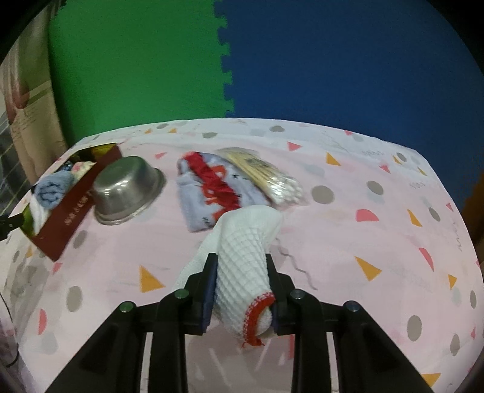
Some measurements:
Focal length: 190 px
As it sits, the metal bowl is 4.0 centimetres tall.
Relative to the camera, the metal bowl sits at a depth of 20.6 centimetres.
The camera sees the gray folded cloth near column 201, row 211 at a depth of 19.5 centimetres.
